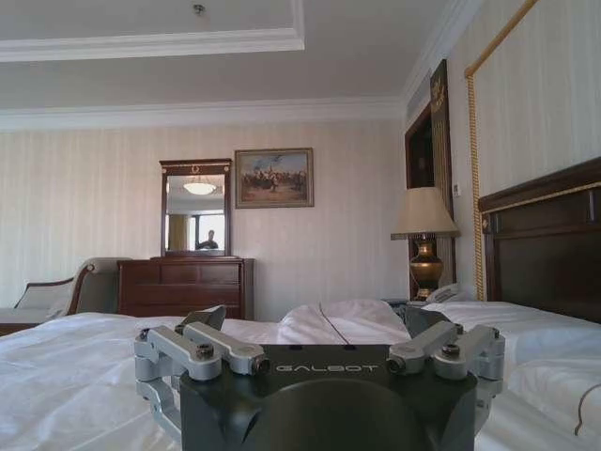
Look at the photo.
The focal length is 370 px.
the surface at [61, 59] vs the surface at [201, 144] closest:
The surface at [61, 59]
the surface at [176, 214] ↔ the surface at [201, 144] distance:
0.8 meters
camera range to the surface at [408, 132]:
3.5 meters
